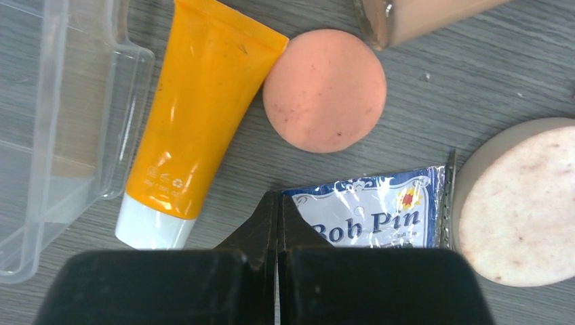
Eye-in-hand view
The point at (199, 179) — depth in meters? Number only.
0.128
Report the point-to-point distance between the point at (108, 67) and the point at (207, 214). Use meters. Number only.
0.082
how far away is the point at (207, 214) from the camera in this shot
Use meters. Number only.
0.154
How far is the point at (186, 233) from where the picture was taken in meters? Number only.
0.141
Could you estimate how far the point at (65, 250) is from the camera in meters? Number only.
0.162
